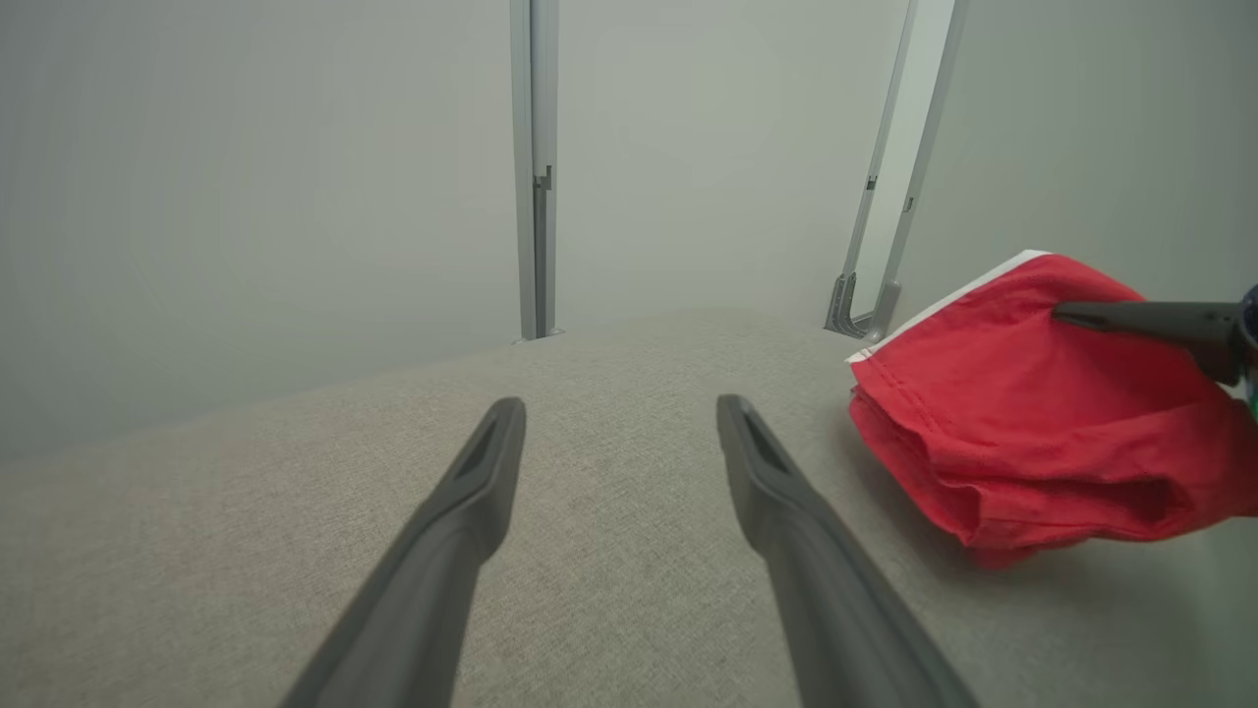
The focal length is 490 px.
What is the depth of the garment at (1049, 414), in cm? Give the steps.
True size ≈ 15.2 cm
Edge pixels: (968, 285), (1129, 540)
Size in the image = √((1129 - 968)² + (540 - 285)²) = 302 px
Depth = focal length × true size / size in the image = 490 × 15.2 / 302 = 24.7 cm
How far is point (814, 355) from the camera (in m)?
0.45
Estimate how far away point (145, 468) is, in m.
0.25
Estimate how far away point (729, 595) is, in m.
0.20
